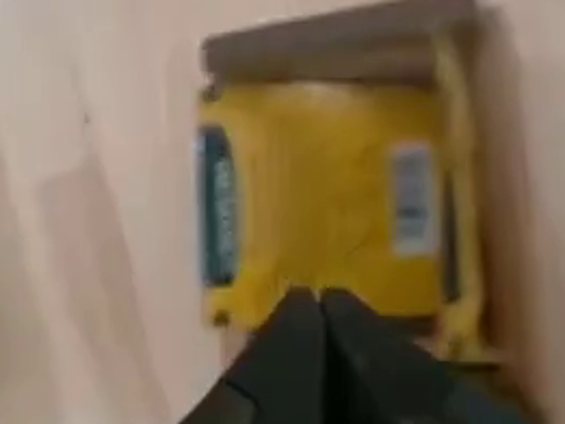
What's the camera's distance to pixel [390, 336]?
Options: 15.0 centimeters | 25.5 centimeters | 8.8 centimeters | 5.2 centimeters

8.8 centimeters

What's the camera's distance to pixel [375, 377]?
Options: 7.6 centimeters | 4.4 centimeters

7.6 centimeters

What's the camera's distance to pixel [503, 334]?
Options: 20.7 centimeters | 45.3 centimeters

20.7 centimeters

